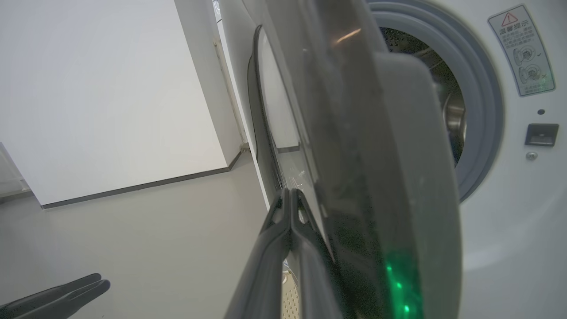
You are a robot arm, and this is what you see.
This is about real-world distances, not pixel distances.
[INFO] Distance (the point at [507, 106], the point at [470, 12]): 9cm
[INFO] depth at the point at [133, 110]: 144cm
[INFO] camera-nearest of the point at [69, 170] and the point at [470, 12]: the point at [470, 12]
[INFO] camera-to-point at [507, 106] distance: 19cm
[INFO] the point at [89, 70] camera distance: 135cm
